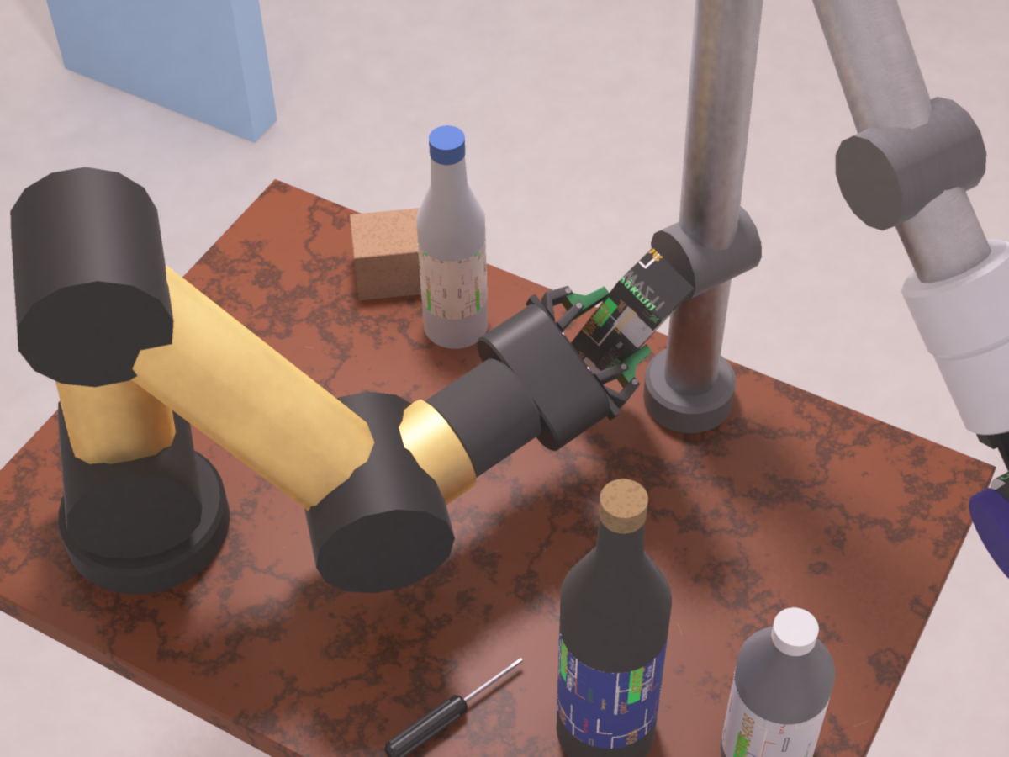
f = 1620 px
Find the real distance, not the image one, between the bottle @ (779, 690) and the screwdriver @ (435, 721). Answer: about 0.27 m
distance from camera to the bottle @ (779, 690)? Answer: about 1.11 m
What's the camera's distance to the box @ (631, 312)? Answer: about 1.24 m
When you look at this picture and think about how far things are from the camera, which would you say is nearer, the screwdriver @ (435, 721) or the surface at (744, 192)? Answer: the screwdriver @ (435, 721)
